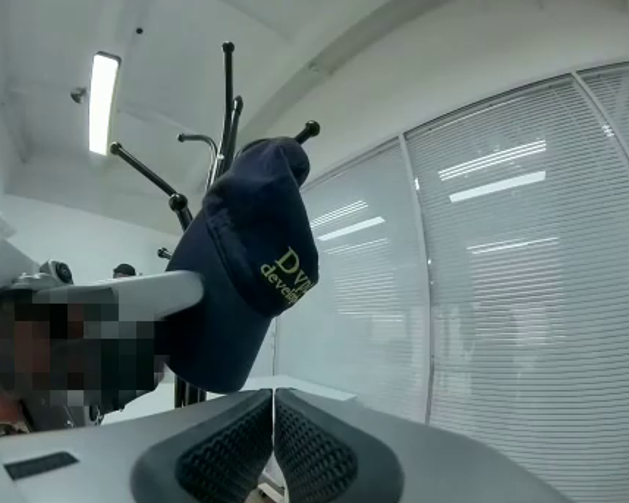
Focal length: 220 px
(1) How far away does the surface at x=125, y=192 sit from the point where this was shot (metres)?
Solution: About 2.60 m.
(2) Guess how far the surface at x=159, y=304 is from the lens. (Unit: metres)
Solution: About 0.11 m.
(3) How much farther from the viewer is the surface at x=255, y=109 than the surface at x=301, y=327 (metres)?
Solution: About 0.71 m.
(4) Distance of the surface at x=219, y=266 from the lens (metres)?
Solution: About 0.13 m.
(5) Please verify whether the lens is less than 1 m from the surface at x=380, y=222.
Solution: No.
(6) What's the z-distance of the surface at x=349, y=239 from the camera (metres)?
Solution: About 1.48 m.
